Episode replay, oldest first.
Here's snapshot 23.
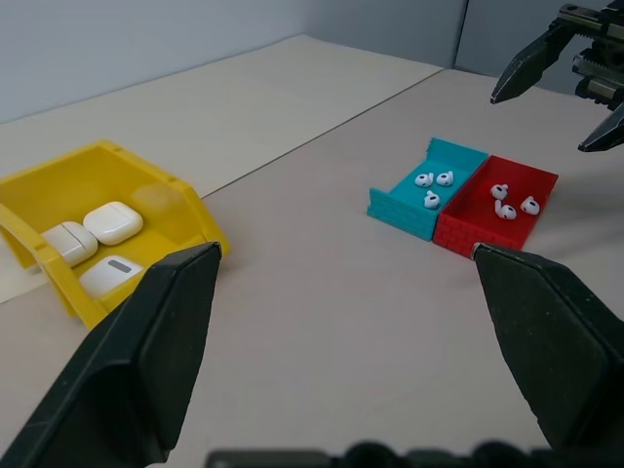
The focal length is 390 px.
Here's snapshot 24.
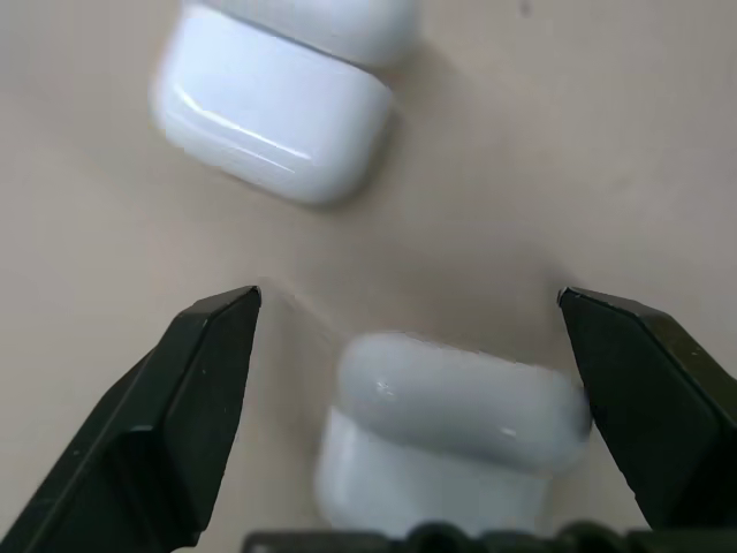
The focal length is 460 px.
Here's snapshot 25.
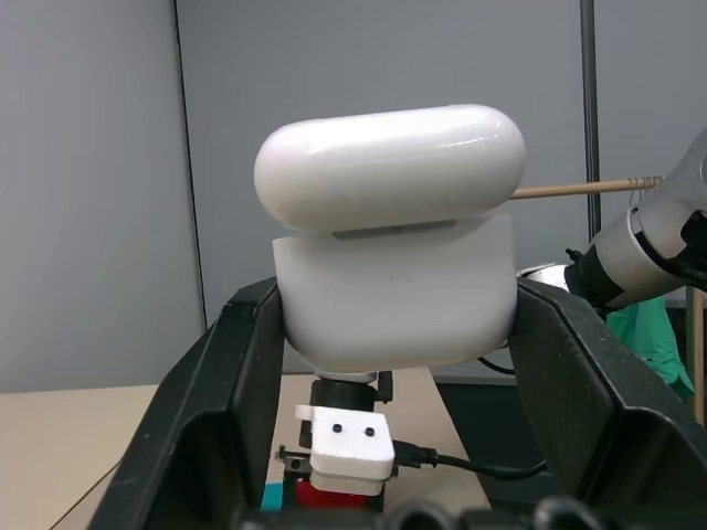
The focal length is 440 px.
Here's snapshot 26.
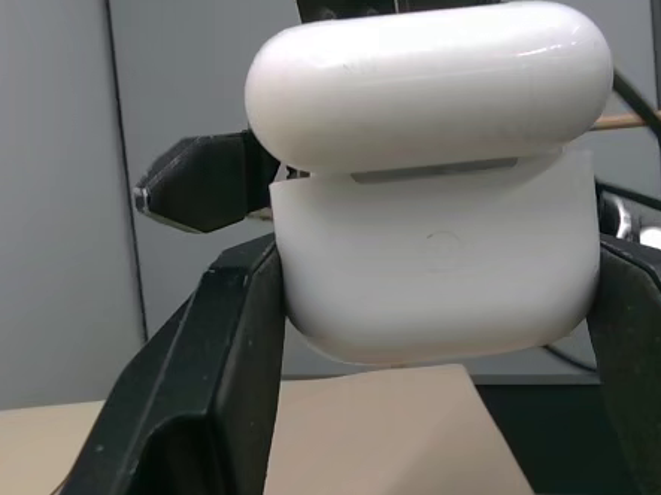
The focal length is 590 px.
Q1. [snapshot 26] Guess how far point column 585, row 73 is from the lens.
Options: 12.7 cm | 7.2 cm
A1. 7.2 cm

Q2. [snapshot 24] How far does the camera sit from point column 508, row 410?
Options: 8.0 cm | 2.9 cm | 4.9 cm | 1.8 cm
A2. 8.0 cm

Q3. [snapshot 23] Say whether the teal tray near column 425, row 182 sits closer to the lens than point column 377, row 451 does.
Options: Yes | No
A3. No

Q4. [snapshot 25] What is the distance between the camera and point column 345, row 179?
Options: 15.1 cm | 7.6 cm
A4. 7.6 cm

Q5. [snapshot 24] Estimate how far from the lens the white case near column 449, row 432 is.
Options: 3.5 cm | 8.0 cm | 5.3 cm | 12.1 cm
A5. 8.0 cm

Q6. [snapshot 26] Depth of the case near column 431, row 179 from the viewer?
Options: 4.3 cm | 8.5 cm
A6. 8.5 cm

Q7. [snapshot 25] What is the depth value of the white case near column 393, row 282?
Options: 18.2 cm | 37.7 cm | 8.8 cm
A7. 8.8 cm

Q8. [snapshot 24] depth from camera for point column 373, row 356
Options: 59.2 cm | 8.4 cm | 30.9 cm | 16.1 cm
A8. 8.4 cm

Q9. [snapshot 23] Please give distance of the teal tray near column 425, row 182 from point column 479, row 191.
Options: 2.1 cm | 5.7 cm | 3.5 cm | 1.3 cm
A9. 5.7 cm

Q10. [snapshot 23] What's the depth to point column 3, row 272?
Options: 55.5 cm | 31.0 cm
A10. 31.0 cm

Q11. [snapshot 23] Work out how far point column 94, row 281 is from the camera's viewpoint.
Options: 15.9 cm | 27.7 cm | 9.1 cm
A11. 27.7 cm

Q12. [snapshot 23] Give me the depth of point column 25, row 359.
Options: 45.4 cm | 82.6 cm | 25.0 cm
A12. 25.0 cm

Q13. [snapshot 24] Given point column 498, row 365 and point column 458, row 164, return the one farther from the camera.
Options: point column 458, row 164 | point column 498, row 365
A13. point column 458, row 164

